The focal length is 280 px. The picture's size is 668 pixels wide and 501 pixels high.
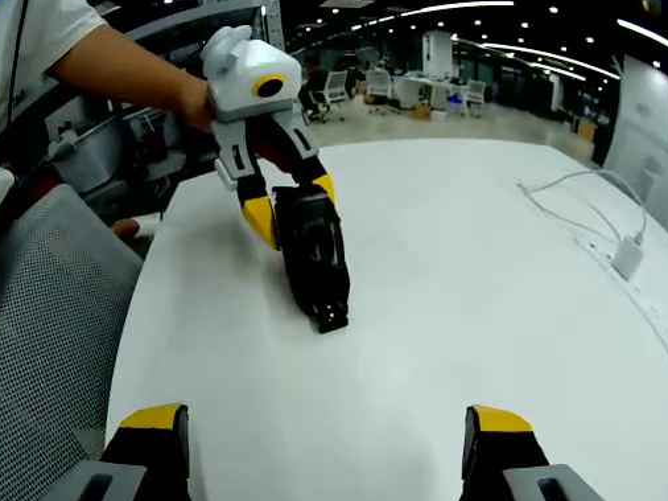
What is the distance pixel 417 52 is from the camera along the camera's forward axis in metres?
4.23

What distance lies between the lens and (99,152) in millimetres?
847

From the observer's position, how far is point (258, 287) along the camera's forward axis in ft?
0.81

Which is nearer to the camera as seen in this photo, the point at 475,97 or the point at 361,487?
the point at 361,487

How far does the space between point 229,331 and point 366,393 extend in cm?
11.8

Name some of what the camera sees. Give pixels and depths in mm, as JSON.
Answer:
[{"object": "tape measure", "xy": [313, 255], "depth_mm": 200}]

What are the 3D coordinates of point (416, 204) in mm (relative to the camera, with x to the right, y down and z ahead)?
(108, -61, 352)

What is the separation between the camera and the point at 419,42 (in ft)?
13.48

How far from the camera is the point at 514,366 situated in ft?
0.56

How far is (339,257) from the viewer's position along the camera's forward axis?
20.7 centimetres

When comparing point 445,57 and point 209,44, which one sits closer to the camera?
point 209,44

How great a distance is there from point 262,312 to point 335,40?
18.746 ft

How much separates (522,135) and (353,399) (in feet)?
13.95

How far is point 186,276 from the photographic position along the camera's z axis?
10.43 inches

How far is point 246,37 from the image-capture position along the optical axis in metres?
0.18

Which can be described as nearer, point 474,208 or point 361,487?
point 361,487

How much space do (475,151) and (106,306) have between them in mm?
711

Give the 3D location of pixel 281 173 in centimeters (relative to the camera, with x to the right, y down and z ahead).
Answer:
(-9.4, -14.1, 49.3)
